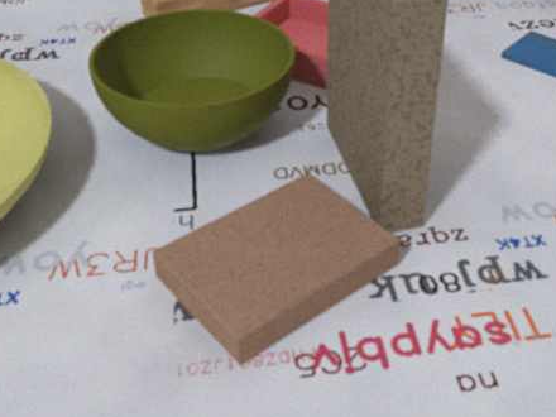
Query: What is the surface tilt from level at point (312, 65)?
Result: 90 deg
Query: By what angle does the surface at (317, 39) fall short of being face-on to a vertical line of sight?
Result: 0 deg
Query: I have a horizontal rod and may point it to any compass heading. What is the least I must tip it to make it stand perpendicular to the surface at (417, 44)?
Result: 0 deg
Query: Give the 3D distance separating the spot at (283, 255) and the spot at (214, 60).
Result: 14 centimeters
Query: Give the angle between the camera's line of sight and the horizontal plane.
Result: 40 deg
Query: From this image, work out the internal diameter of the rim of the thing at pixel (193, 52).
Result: 8 centimeters
